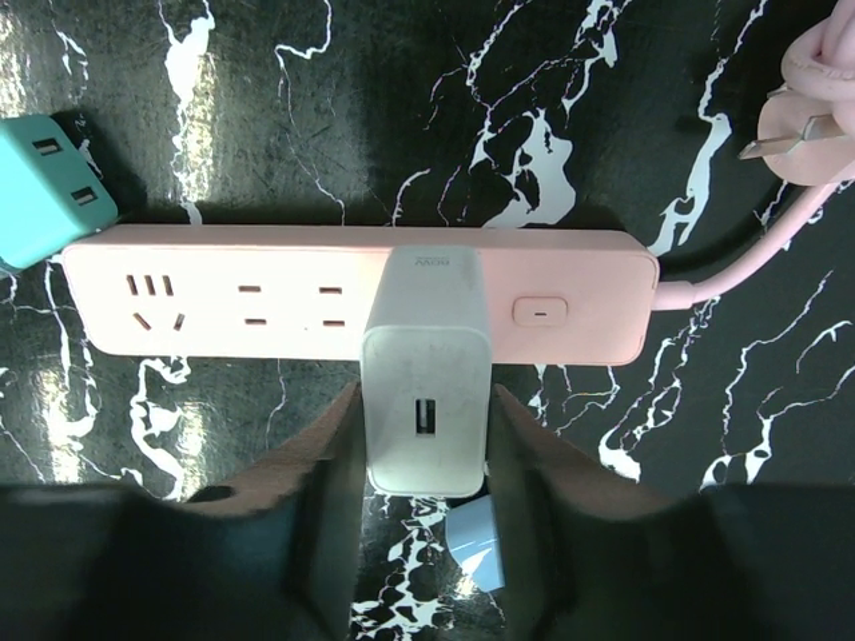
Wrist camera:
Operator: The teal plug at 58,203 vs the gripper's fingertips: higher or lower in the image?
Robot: higher
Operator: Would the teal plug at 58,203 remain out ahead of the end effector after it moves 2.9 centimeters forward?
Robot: yes
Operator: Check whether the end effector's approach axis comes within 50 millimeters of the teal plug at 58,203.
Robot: no
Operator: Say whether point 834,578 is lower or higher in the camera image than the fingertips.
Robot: lower
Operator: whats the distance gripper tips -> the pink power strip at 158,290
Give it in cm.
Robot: 10.3 centimeters
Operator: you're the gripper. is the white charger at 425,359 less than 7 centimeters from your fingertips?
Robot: yes
